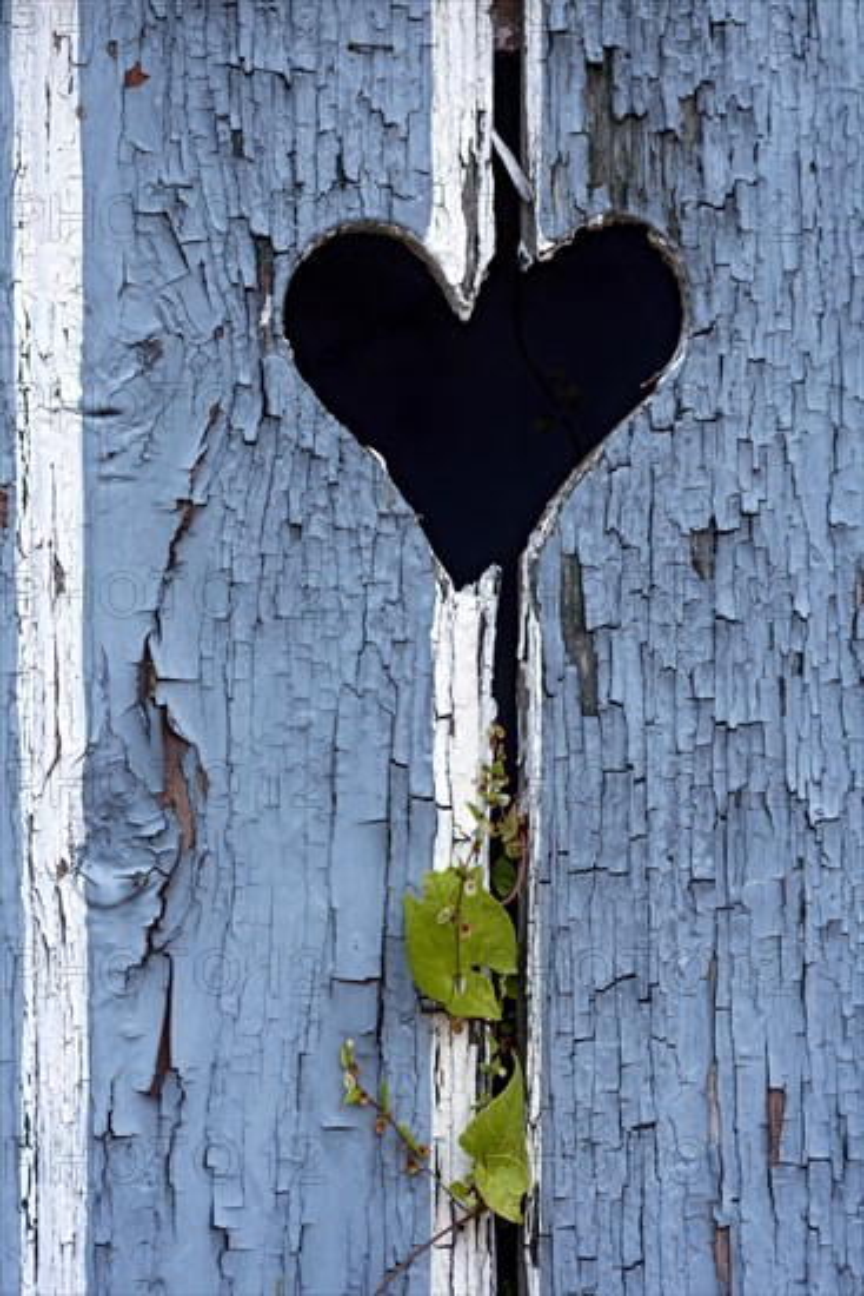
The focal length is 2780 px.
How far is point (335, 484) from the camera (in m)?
0.802
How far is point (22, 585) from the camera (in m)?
0.799
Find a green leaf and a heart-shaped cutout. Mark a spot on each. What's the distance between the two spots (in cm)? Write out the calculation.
Green leaf: pixel (502, 1151), depth ≈ 79.0 cm
Heart-shaped cutout: pixel (483, 371), depth ≈ 81.8 cm
Gap in the image plane ≈ 22.4 cm
Depth gap = 81.8 − 79.0 = 2.8 cm
Distance = √(gap in the image plane² + depth gap²) = √(22.4² + 2.8²) = 22.6 cm
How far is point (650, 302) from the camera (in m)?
0.818
